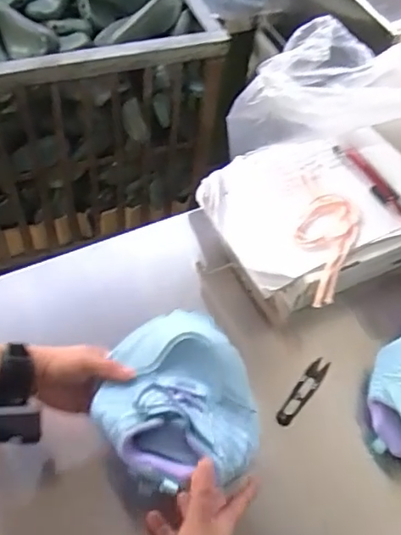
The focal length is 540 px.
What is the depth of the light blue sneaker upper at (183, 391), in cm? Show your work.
Edge pixels: (173, 310), (173, 494)
Physical size ≈ 18.6 cm
Size in the image = 494 - 310 = 184 px
Distance from the camera = focal length · physical size / size in the image = 540 · 18.6 / 184 = 54.6 cm
